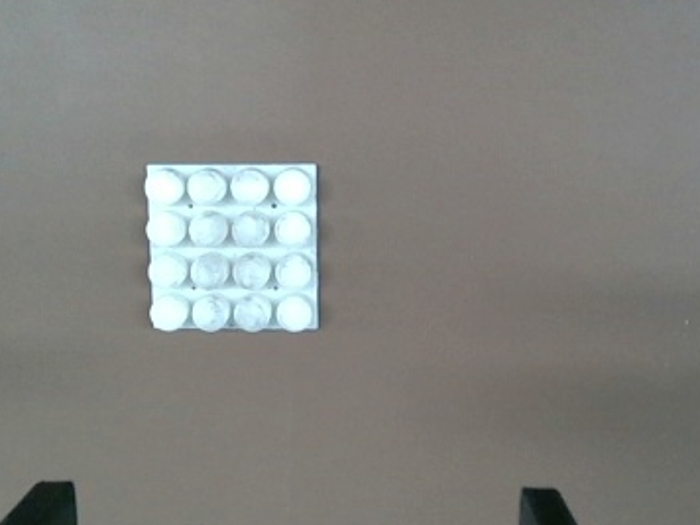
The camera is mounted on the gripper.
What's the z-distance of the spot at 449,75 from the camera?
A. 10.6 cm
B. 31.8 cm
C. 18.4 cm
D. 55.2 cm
D.
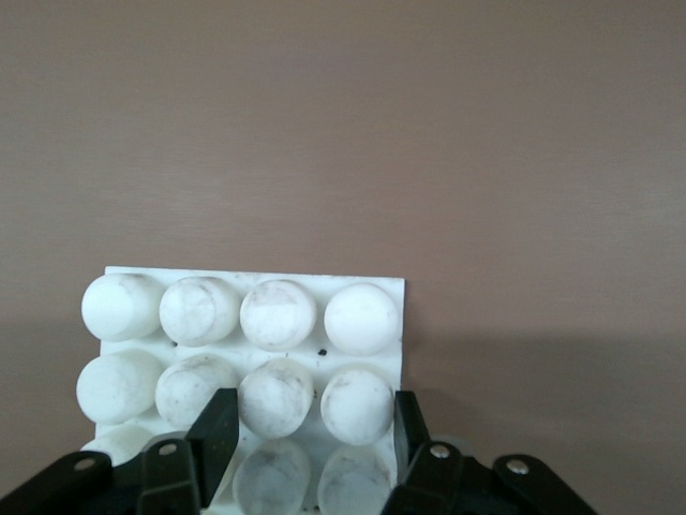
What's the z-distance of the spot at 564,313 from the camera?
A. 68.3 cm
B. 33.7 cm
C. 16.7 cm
C.
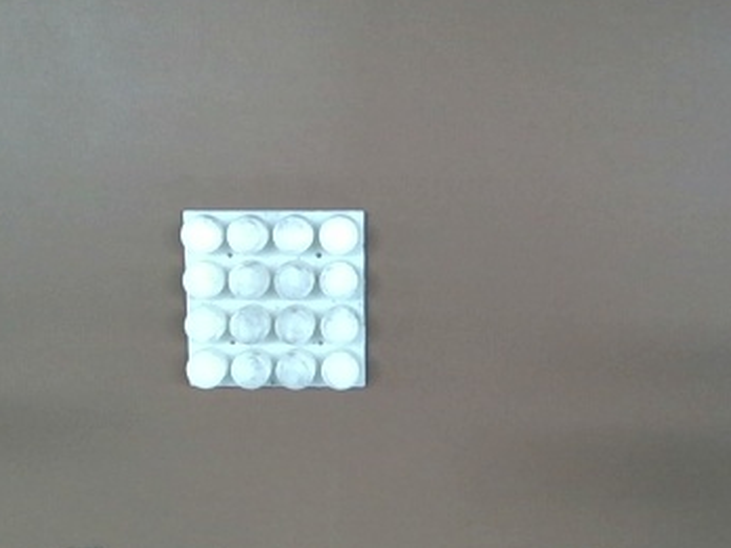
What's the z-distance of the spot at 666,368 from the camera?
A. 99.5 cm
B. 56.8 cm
B.
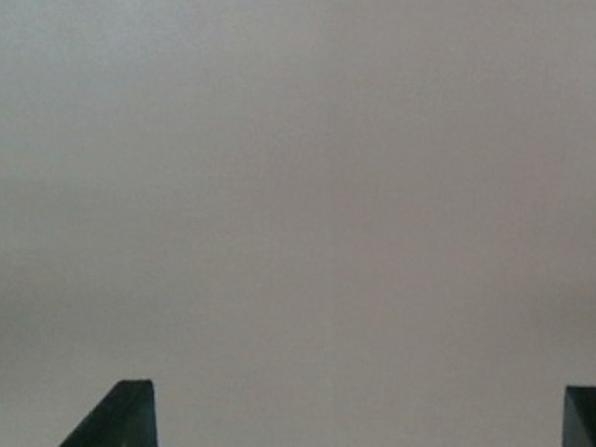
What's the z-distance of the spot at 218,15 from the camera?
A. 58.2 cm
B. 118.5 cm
A.
